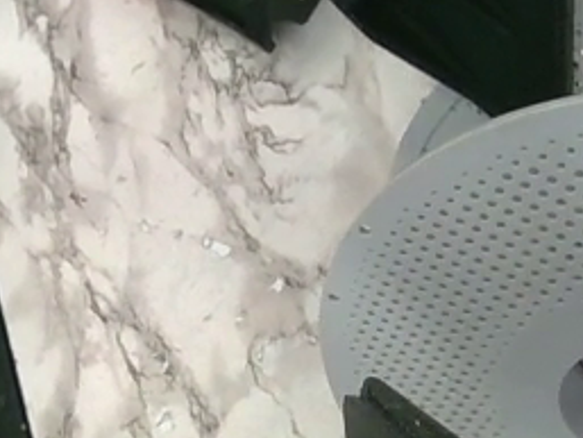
Prompt: Checking: how far is pixel <484, 207> from my camera right now?
Options: 0.22 metres | 0.15 metres | 0.10 metres
Response: 0.22 metres

Prompt: how far away is pixel <357, 187> from pixel <425, 352>
Options: 0.10 metres | 0.19 metres
Response: 0.19 metres

Prompt: What's the depth to pixel <357, 187>?
Options: 0.84 metres | 1.54 metres | 2.85 metres | 0.45 metres
Response: 0.45 metres

